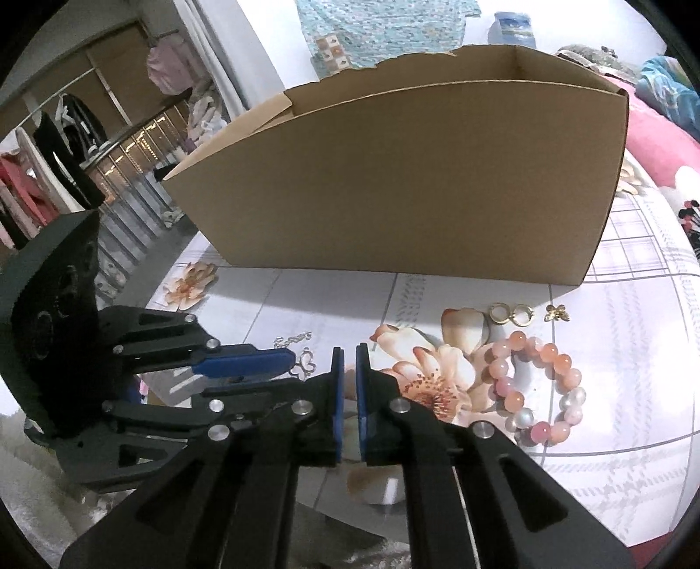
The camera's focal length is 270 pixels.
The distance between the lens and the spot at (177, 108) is 72.6 inches.
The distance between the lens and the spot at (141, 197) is 72.7 inches.
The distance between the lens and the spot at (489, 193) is 3.9 inches.
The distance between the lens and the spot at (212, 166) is 5.4 inches.
